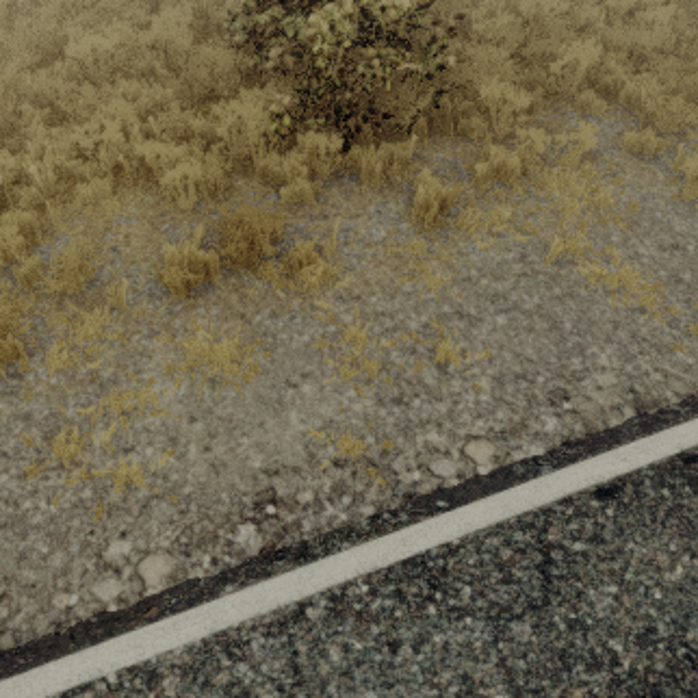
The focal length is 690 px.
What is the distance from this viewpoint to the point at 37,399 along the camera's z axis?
5.07 metres

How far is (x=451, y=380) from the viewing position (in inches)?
222

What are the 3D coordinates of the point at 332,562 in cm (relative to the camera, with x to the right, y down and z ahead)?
(-14, 126, 458)

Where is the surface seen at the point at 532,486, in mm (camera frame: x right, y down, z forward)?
(1155, 843, 5040)

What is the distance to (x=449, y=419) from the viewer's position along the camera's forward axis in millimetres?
5430

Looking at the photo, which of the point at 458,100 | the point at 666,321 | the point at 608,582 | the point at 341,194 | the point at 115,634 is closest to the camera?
the point at 115,634

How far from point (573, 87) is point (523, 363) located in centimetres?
406

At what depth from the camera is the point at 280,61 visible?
7437 millimetres

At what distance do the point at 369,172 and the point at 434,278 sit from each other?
1.41 m

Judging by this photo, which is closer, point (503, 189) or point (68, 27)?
point (503, 189)

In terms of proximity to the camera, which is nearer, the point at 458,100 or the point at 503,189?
the point at 503,189

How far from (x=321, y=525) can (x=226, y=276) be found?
2258mm

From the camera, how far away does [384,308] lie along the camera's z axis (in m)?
5.95

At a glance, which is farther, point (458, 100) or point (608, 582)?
point (458, 100)

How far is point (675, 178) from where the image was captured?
7240mm

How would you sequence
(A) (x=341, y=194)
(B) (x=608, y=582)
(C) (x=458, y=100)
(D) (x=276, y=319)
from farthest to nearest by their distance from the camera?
(C) (x=458, y=100)
(A) (x=341, y=194)
(D) (x=276, y=319)
(B) (x=608, y=582)

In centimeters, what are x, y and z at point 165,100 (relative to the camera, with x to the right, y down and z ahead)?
(-207, -282, 733)

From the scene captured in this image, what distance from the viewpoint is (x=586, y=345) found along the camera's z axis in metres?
5.97

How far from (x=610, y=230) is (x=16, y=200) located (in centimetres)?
575

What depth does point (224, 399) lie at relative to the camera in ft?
17.3

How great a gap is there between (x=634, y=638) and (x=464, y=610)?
3.01 ft

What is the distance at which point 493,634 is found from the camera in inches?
175

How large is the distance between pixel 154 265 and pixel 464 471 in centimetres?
301
